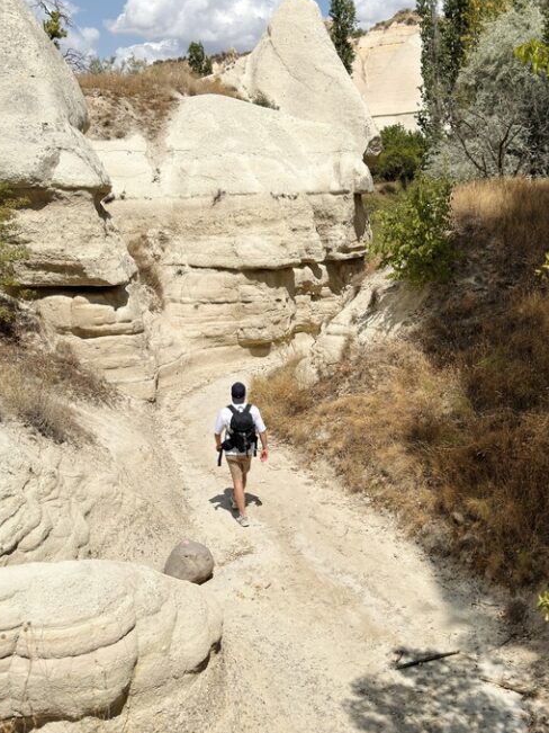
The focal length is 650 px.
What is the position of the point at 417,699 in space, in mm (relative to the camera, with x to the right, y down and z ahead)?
(1305, 2970, 6102)

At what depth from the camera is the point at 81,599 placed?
472cm

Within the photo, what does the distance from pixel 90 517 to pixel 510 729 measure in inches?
172

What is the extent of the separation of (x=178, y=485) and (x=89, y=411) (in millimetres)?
1691

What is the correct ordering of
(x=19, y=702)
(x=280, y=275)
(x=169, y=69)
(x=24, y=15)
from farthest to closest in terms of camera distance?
(x=169, y=69) → (x=280, y=275) → (x=24, y=15) → (x=19, y=702)

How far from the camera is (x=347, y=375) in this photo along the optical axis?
12004 millimetres

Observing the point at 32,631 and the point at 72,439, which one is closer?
the point at 32,631

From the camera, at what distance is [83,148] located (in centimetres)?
1178

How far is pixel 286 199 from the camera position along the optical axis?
52.1ft

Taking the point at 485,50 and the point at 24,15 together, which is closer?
the point at 24,15

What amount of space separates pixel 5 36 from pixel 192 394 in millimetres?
7524

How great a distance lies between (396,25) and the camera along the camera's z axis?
2079 inches

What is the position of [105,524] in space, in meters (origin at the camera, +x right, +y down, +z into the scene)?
(-1.77, 1.63, 7.18)

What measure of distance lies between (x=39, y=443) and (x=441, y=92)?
24717 mm

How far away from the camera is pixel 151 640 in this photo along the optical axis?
16.2ft

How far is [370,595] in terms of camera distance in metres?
7.64

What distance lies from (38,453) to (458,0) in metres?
27.3

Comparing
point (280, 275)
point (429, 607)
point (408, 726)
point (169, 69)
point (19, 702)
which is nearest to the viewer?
point (19, 702)

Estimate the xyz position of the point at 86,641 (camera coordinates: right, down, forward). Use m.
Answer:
(-1.24, 1.80, 4.60)

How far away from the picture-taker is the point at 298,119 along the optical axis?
696 inches

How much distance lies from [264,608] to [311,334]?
31.7 ft

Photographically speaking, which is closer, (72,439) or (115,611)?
(115,611)

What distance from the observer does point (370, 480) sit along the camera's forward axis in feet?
31.9
